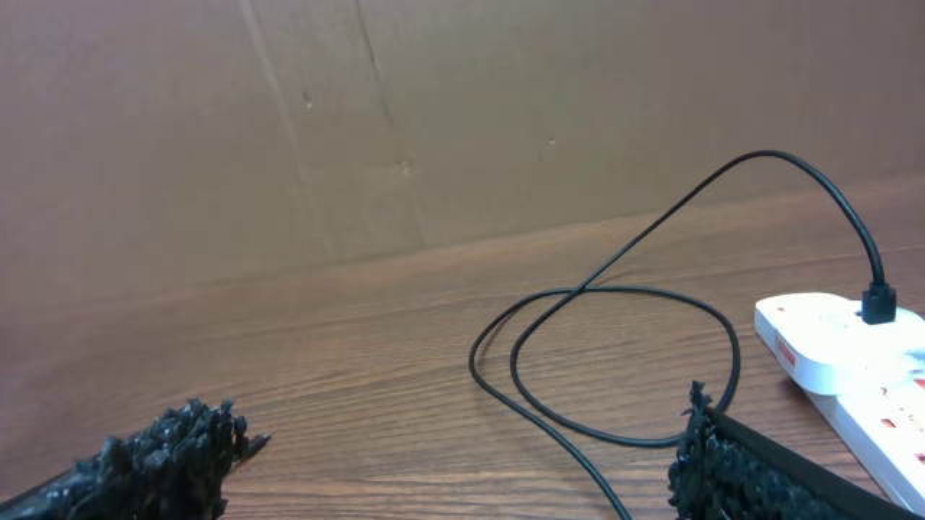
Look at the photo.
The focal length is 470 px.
How much more forward travel do the fingers need to be level with the black plug? Measure in m. Return JSON. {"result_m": 0.152}
Is the black plug left or right of the gripper, and by how much? Measure in m. Return JSON. Count right as positive. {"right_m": 0.229}
